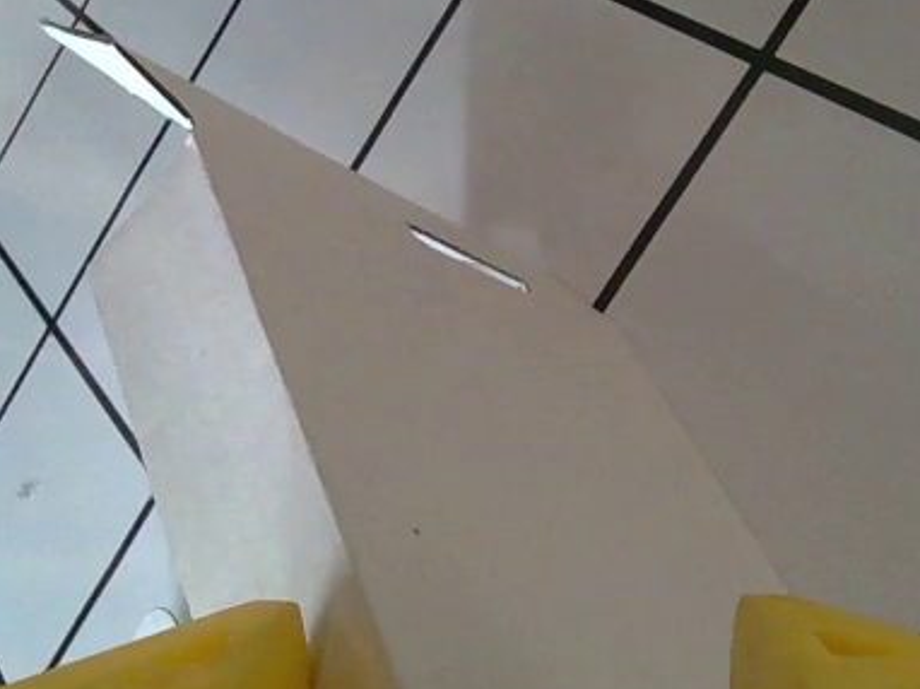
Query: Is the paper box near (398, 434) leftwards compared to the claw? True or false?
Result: true
